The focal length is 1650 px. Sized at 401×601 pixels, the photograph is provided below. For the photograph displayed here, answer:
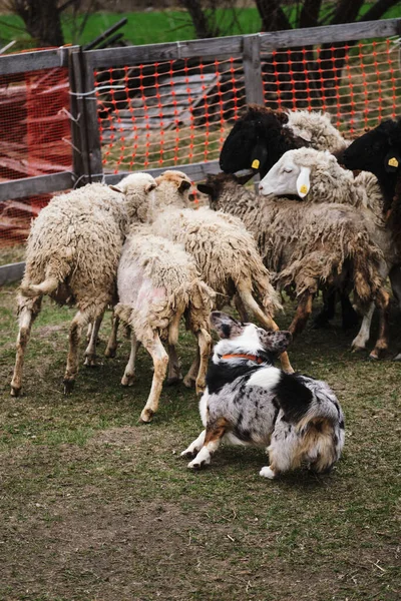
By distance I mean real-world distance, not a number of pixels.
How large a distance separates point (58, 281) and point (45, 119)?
240 inches

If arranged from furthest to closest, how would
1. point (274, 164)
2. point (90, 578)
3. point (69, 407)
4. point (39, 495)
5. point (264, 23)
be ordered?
point (264, 23) > point (274, 164) > point (69, 407) > point (39, 495) > point (90, 578)

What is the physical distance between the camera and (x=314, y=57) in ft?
102

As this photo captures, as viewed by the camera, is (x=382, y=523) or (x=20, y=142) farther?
(x=20, y=142)

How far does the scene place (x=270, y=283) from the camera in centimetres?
1215

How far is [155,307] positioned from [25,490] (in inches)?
88.9

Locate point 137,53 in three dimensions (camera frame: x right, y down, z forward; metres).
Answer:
(-0.64, -2.53, 16.87)

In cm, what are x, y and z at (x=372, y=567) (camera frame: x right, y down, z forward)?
(76, 118, 731)

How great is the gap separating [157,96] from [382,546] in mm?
11252

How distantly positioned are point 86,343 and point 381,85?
17565 millimetres

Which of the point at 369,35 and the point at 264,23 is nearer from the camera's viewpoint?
the point at 369,35

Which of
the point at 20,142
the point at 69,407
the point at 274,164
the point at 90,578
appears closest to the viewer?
the point at 90,578

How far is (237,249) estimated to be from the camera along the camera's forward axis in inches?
455

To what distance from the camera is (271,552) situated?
757cm

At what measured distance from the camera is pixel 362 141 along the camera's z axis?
42.8 feet

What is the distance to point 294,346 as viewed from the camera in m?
13.3

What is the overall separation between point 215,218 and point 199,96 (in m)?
14.9

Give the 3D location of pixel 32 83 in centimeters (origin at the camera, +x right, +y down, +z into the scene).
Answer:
(-173, -223, 1694)

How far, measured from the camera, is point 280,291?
42.8ft

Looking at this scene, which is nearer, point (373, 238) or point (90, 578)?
point (90, 578)

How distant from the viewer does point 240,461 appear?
9.35 meters

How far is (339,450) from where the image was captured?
8691 millimetres

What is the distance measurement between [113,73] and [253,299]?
1750cm
